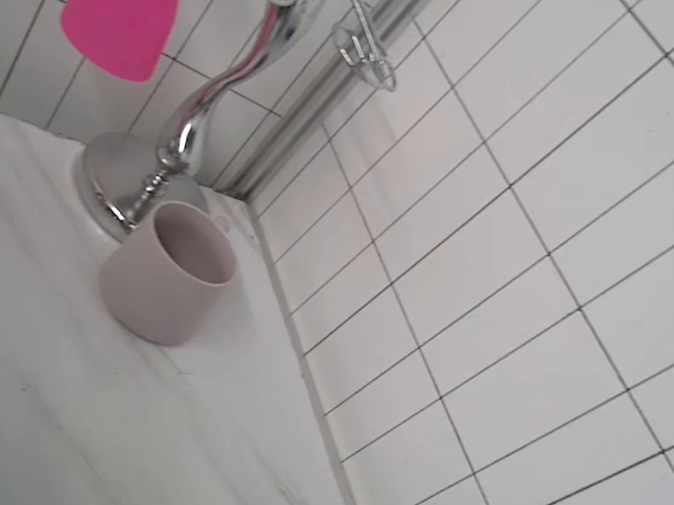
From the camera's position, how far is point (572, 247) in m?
0.531

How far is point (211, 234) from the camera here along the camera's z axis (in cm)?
56.9

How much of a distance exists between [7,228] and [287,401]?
310 mm

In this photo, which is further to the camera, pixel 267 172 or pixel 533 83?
pixel 267 172

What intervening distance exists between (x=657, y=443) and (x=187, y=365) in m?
0.423

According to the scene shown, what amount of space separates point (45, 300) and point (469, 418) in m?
0.402

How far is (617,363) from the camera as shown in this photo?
0.480 metres

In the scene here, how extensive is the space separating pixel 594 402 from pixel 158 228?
16.41 inches

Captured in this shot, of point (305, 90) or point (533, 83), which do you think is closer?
point (533, 83)

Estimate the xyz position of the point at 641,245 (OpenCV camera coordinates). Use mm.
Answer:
(261, -4, 492)

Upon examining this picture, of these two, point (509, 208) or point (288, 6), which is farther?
point (509, 208)

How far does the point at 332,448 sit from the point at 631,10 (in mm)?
503

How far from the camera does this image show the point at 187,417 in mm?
516

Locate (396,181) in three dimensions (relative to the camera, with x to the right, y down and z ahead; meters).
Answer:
(0.069, -0.073, 0.685)

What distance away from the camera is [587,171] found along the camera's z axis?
540 millimetres

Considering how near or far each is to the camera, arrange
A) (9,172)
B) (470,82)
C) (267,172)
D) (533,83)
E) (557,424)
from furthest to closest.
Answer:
1. (267,172)
2. (470,82)
3. (533,83)
4. (9,172)
5. (557,424)

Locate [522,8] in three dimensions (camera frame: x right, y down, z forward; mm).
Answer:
(192, -229, 626)

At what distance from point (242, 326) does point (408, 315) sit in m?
0.188

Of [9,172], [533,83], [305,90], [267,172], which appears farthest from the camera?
[267,172]

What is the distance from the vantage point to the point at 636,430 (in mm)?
457

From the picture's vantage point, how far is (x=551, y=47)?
593 mm

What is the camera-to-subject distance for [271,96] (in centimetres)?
73.8

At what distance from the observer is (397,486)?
0.589 meters
